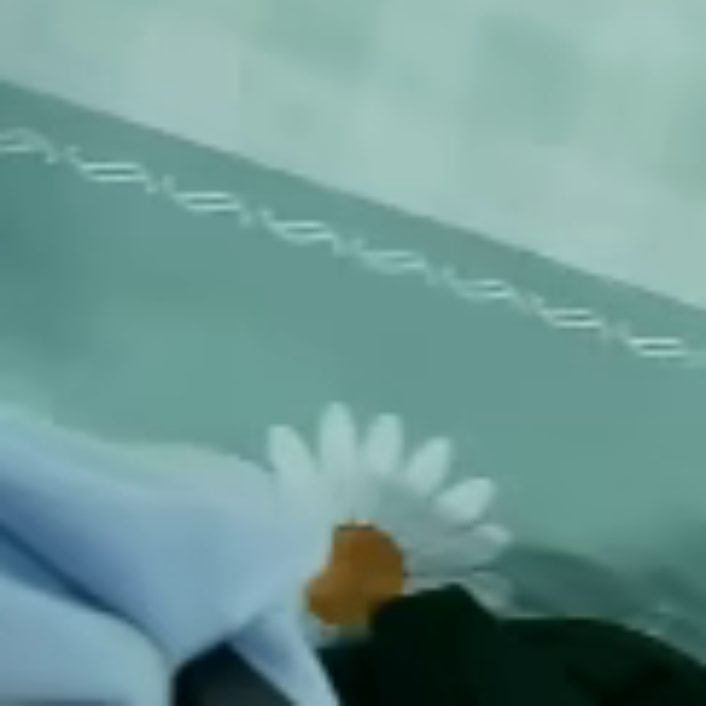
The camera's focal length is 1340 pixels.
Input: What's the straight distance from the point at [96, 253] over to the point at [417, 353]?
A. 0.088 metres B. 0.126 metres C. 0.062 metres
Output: B. 0.126 metres
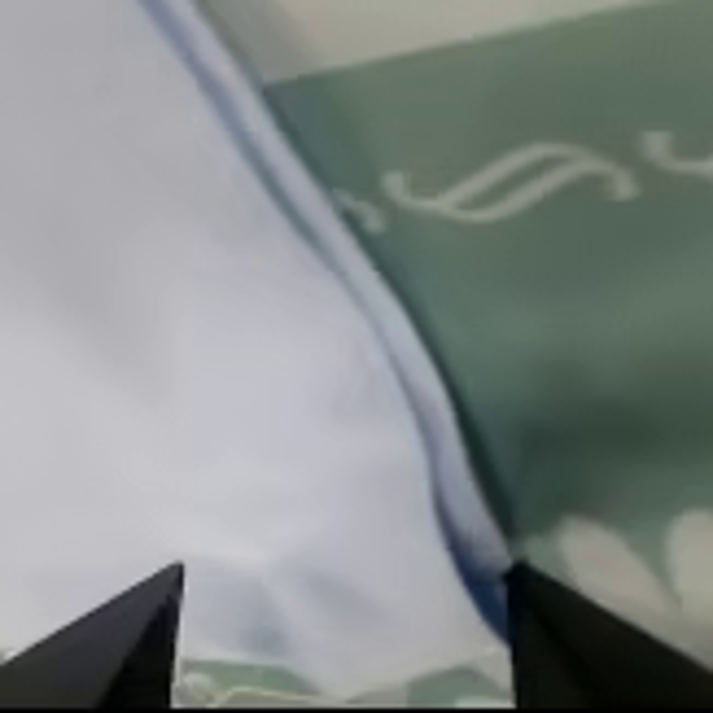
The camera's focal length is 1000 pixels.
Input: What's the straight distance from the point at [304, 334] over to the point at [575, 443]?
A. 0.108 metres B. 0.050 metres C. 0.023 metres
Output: B. 0.050 metres
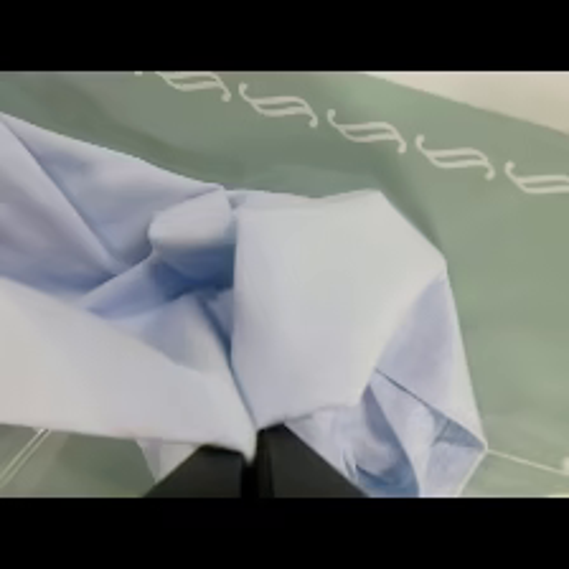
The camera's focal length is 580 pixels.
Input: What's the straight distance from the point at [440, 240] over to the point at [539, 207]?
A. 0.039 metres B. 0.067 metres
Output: A. 0.039 metres
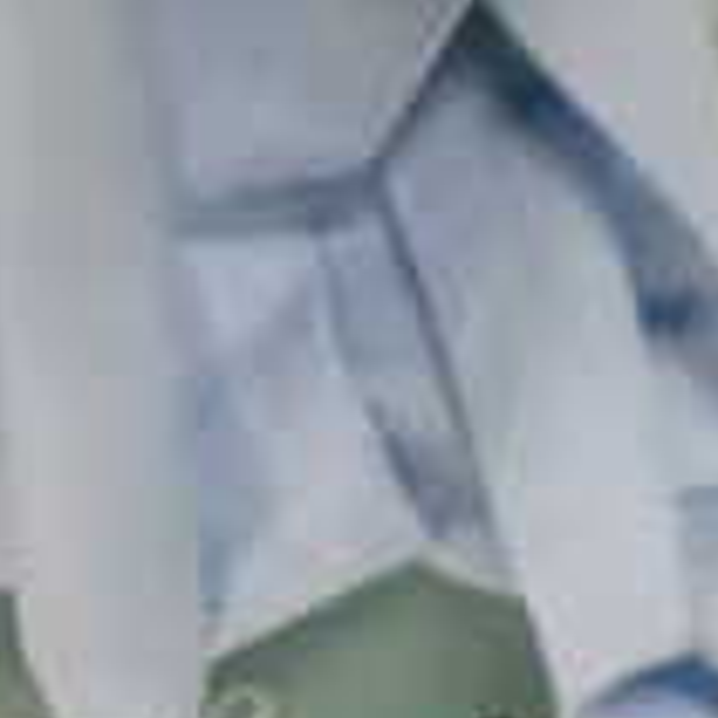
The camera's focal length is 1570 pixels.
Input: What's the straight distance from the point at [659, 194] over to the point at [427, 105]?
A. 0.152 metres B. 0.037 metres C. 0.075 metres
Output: B. 0.037 metres
